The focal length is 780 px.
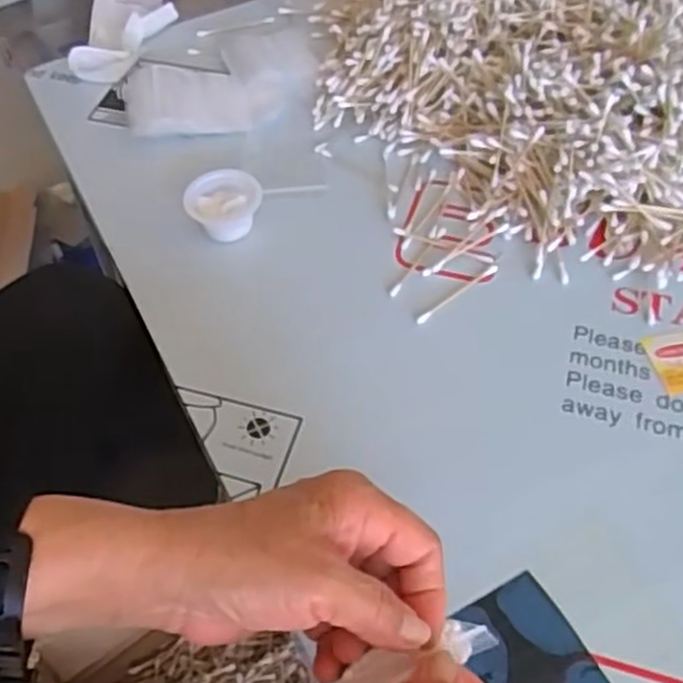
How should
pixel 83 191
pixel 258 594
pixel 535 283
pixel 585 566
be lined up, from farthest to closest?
pixel 83 191, pixel 535 283, pixel 585 566, pixel 258 594

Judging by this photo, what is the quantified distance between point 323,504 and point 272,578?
3.7 cm

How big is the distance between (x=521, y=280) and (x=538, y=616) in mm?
224

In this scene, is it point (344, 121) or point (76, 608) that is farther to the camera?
point (344, 121)

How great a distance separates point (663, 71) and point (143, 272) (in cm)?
38.7

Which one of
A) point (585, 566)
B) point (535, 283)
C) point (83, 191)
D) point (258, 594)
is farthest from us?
point (83, 191)

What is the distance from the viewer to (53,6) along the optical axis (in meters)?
0.768

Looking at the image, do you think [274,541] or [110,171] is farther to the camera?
[110,171]

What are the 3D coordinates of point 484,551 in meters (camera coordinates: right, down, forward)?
(0.076, 0.112, 0.417)

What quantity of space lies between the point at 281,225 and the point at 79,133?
206 millimetres

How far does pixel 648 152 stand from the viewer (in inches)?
21.22

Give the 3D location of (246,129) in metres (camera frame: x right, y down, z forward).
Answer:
(-0.075, -0.168, 0.616)

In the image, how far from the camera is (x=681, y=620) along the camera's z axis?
1.319ft

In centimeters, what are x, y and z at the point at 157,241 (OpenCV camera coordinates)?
(-13.6, -7.4, 56.8)

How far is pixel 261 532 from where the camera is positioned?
284 mm

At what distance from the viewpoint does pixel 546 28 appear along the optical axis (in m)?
0.610

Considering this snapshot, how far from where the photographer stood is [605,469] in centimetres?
45.2

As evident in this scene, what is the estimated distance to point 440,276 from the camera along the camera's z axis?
20.97 inches

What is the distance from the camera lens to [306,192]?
1.915 ft

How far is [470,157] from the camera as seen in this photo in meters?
0.583

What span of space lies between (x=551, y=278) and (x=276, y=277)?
186mm

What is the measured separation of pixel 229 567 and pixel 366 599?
2.05 inches

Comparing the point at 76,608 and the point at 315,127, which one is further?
the point at 315,127
